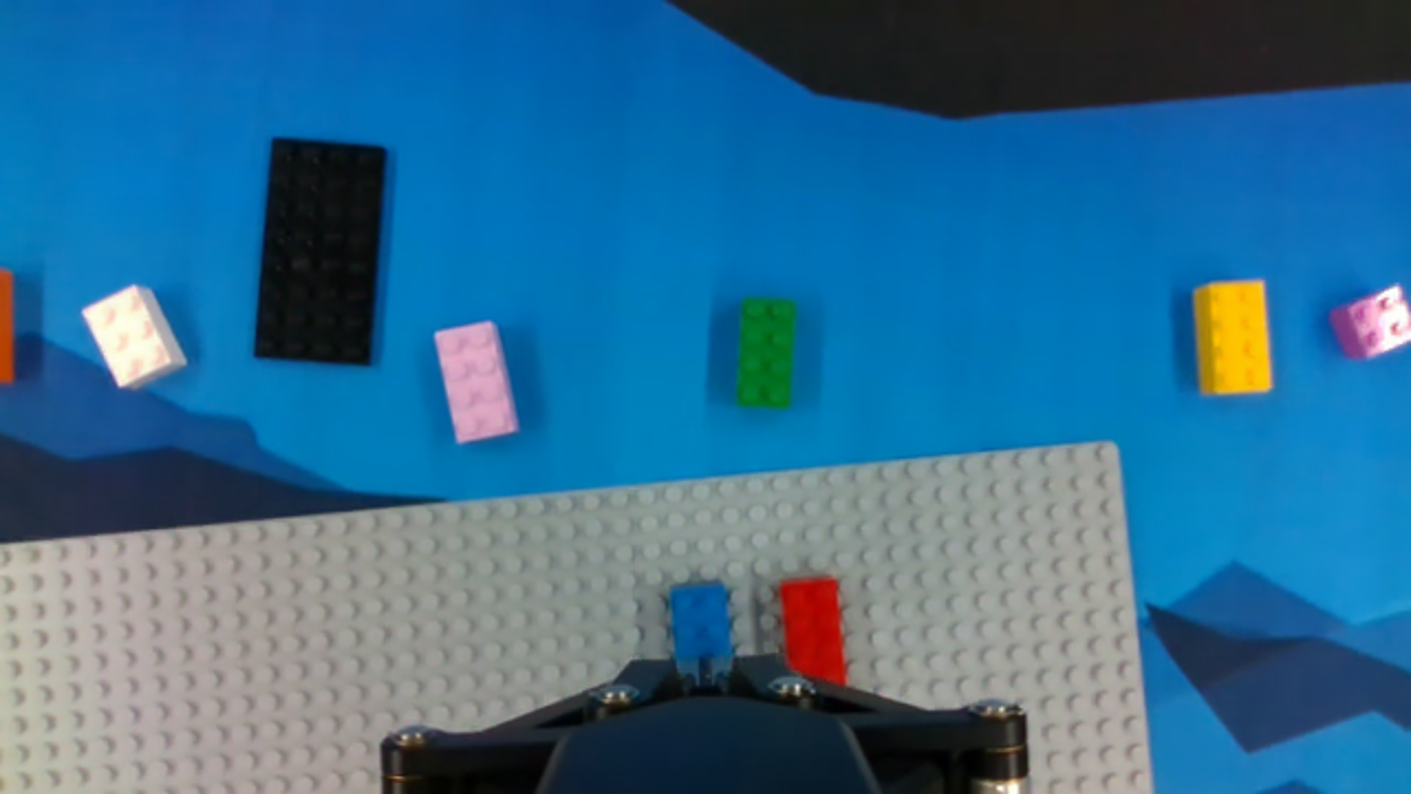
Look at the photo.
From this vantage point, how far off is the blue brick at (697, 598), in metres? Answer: 0.277 m
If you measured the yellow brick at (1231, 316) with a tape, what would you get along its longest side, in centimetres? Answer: 3.2 cm
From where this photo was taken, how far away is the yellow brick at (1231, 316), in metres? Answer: 0.288 m
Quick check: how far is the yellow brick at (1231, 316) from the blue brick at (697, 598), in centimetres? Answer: 17.3 cm
